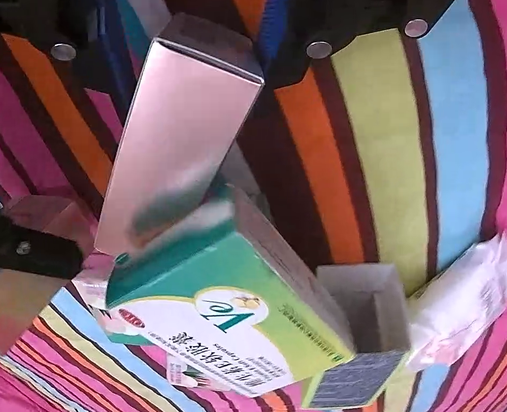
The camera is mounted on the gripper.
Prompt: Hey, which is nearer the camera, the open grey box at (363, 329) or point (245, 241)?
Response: point (245, 241)

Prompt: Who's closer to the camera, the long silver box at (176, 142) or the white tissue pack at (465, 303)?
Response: the long silver box

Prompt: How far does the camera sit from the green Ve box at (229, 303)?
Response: 100 mm

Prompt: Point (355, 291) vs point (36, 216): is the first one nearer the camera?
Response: no

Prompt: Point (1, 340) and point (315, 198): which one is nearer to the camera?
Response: point (1, 340)

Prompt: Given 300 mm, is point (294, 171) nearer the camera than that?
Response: yes

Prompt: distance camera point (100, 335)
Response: 241 mm

